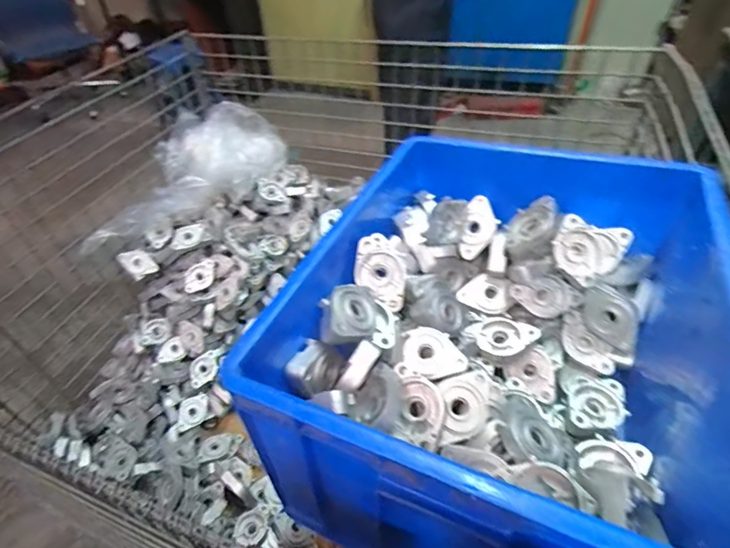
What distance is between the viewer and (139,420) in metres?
1.048

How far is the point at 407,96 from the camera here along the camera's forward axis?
1153mm

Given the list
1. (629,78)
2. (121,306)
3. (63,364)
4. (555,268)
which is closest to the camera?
(555,268)

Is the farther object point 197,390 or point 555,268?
point 197,390

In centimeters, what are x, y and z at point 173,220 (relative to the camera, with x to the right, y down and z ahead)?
(-51.9, -14.4, 113.8)

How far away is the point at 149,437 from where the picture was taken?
102.2cm

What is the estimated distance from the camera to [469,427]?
495 millimetres

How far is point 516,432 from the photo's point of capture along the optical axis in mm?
474

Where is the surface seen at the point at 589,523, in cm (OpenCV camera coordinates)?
(13.8, 15.4, 27.5)

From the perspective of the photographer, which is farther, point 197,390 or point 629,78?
point 197,390

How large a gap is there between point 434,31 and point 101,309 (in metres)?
1.401

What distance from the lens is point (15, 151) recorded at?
2.729 ft

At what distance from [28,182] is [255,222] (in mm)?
545

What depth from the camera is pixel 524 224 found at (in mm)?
688

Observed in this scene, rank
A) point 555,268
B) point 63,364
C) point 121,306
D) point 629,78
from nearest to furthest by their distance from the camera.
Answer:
point 555,268
point 629,78
point 63,364
point 121,306

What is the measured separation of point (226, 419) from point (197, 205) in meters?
0.597

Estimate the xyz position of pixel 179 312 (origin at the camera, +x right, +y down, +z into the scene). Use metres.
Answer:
(-0.502, 0.103, 1.138)

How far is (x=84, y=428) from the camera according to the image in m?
1.048

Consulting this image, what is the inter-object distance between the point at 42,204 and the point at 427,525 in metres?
1.008

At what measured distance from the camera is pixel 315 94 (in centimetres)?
122.6

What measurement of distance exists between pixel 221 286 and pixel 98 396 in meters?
0.421

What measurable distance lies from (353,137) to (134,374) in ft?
2.950

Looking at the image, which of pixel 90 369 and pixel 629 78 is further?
pixel 90 369
